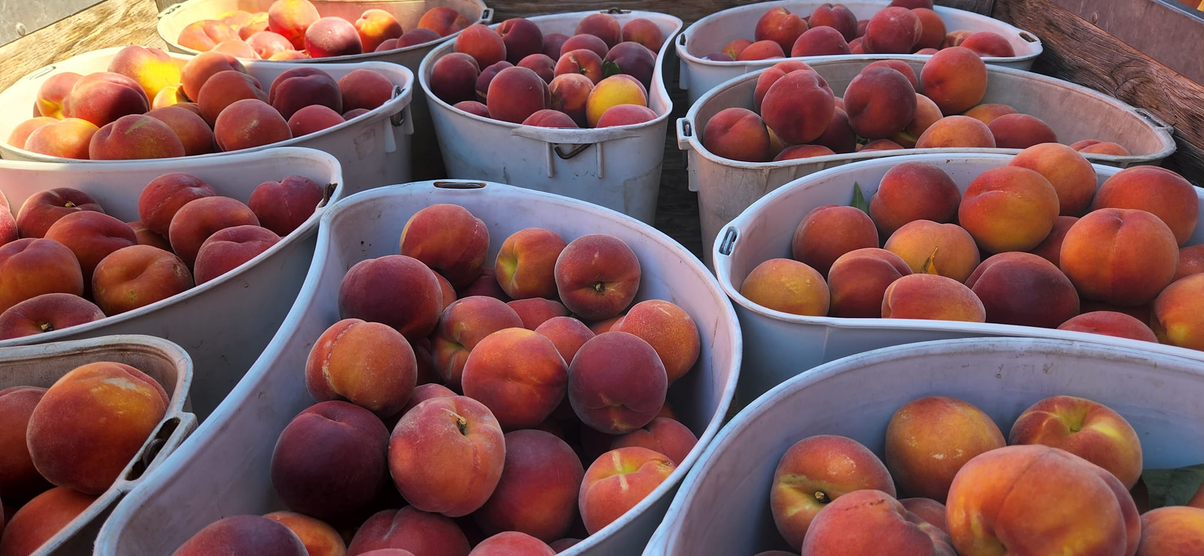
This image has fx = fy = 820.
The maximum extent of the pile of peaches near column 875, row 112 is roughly 35.8 centimeters.
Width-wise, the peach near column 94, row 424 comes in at 7.7 centimeters.
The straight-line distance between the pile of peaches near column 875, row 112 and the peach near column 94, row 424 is 60.8 centimeters.
